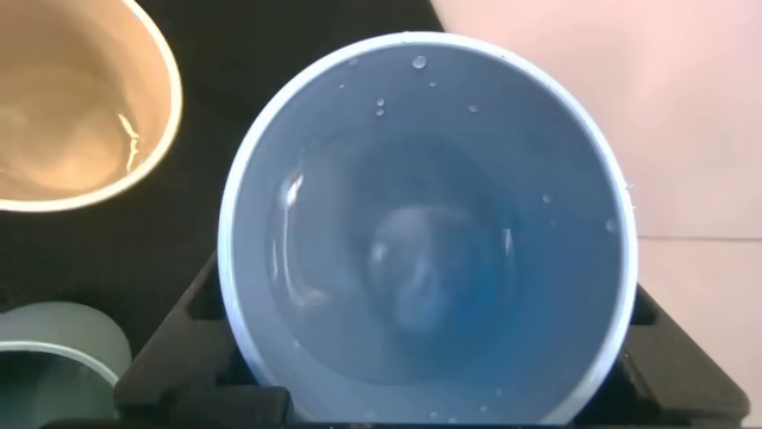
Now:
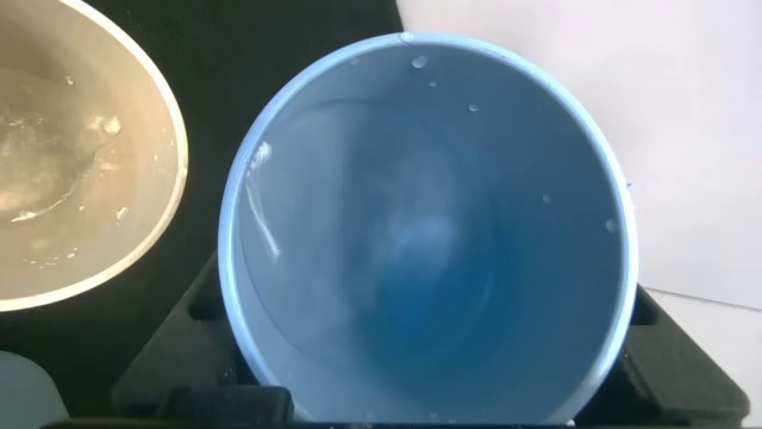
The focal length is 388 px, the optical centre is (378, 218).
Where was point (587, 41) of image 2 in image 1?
out of view
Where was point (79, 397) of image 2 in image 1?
hidden
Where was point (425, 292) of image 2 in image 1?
[403, 177]
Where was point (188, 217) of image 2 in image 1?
hidden
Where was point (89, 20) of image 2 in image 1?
out of view
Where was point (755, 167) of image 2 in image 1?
out of view
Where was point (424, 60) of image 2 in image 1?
on the gripper
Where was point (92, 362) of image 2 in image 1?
[158, 324]
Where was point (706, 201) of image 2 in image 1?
out of view
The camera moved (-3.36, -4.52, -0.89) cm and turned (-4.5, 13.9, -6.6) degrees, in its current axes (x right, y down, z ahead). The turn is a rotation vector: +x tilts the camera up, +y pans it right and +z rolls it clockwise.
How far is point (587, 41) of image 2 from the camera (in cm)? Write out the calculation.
Match in image 1: out of view, so can't triangulate
Depth by eye ~ 31.0 cm
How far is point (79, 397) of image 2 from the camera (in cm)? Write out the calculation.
Match in image 1: hidden, so can't triangulate
Depth by eye ~ 18.7 cm
